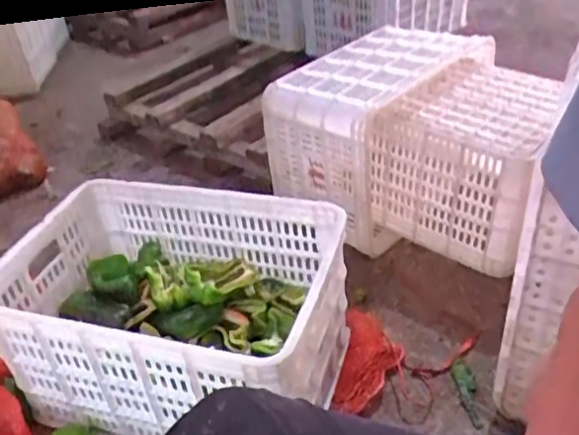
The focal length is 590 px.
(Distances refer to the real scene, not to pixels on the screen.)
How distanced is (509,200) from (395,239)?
0.260 metres

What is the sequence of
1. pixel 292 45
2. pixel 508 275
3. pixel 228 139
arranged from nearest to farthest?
pixel 508 275 < pixel 228 139 < pixel 292 45

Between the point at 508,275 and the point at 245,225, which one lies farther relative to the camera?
the point at 508,275

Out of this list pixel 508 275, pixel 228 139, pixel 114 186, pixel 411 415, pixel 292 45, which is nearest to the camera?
pixel 411 415

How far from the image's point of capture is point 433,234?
1.210 m

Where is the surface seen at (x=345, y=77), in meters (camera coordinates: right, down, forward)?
(0.109, -0.273, 1.145)

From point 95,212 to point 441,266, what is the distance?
689mm

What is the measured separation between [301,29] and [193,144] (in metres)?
0.439

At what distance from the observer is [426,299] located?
1142 millimetres

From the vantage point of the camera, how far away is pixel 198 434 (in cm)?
54.6

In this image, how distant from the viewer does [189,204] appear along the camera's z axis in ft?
3.296

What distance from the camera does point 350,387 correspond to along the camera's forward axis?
0.960 metres

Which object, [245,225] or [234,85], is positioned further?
[234,85]

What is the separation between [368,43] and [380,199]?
0.349m

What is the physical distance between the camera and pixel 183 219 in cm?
103.5

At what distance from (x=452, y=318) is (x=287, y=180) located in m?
0.428

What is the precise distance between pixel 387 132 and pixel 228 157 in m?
0.485

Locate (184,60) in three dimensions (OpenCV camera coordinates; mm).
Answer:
(-288, -429, 1602)

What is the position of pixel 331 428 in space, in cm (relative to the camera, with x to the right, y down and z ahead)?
(4.0, 20.2, 55.9)

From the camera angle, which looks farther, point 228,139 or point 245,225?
point 228,139

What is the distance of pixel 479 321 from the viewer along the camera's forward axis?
1089mm

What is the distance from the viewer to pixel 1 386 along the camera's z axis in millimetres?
933

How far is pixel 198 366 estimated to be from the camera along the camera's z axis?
2.430 feet
